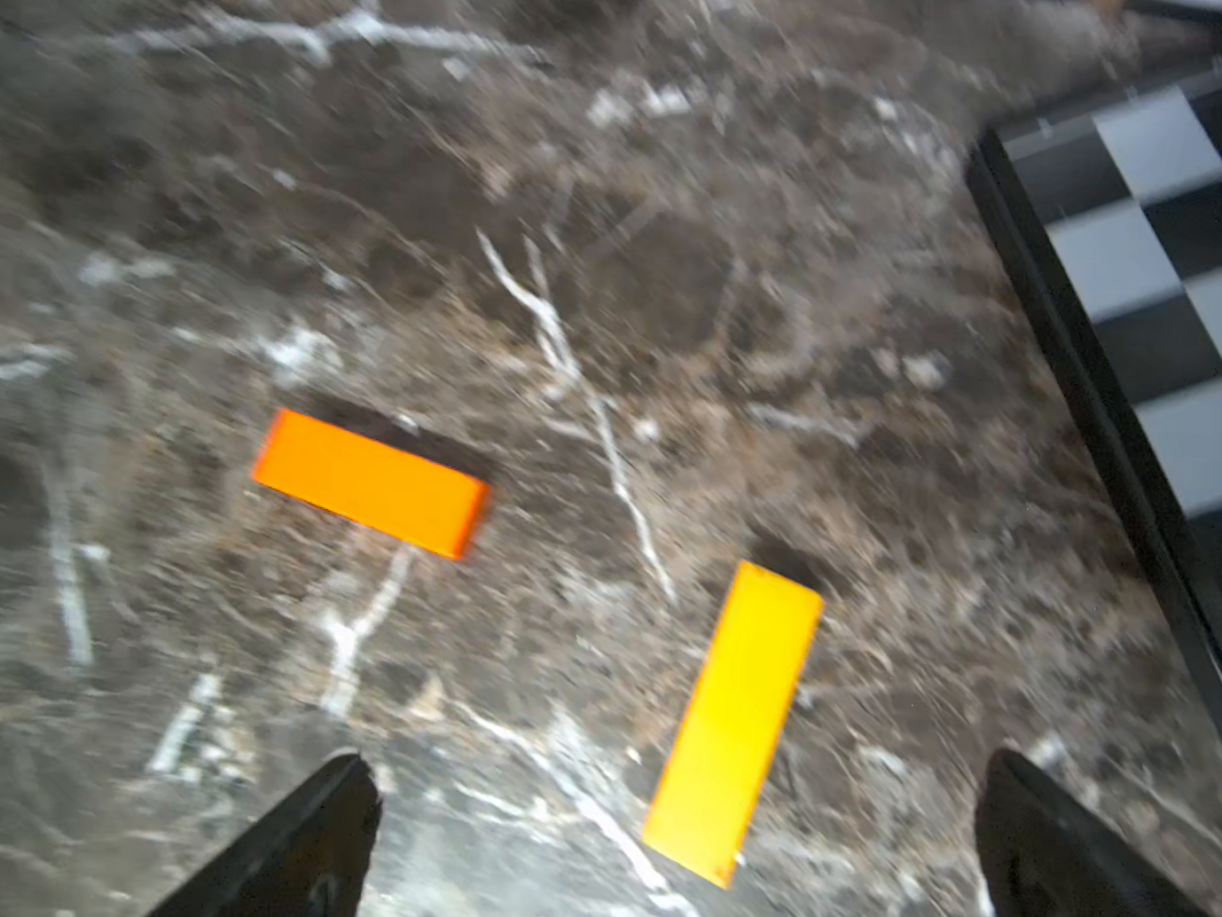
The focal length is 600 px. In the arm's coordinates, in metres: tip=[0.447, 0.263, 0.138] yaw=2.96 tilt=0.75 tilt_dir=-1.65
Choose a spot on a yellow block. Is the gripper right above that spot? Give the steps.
Yellow block: at (747, 685)
Going straight down, the gripper lands at: (701, 701)
Offset right in the picture ≈ 0.015 m
Offset up in the picture ≈ 0.005 m
Picture right, in the arm's axes = (cos(yaw), sin(yaw)) = (cos(2.96), sin(2.96)) = (-0.984, 0.181)
Picture up, in the arm's axes = (-sin(yaw), cos(yaw)) = (-0.181, -0.984)
Move = offset right × picture right + offset up × picture up = 0.015 × (-0.984, 0.181) + 0.005 × (-0.181, -0.984) = (-0.016, -0.002) m
Target = tip + move = (0.447, 0.263) + (-0.016, -0.002) = (0.431, 0.261) m
Length of the move = √((-0.016)² + (-0.002)²) = 0.016 m
Lined up (within 0.02 m)? 0.016 < 0.02, so yes
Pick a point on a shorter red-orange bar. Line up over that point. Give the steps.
Shorter red-orange bar: at (350, 475)
Going straight down, the gripper lands at: (701, 701)
Offset right in the picture ≈ -0.135 m
Offset up in the picture ≈ 0.074 m
Picture right, in the arm's axes = (cos(yaw), sin(yaw)) = (cos(2.96), sin(2.96)) = (-0.984, 0.181)
Picture up, in the arm's axes = (-sin(yaw), cos(yaw)) = (-0.181, -0.984)
Move = offset right × picture right + offset up × picture up = -0.135 × (-0.984, 0.181) + 0.074 × (-0.181, -0.984) = (0.119, -0.097) m
Target = tip + move = (0.447, 0.263) + (0.119, -0.097) = (0.566, 0.166) m
Length of the move = √(0.119² + (-0.097)²) = 0.154 m
Lined up before moving (within 0.02 m)? 0.154 ≥ 0.02, so no
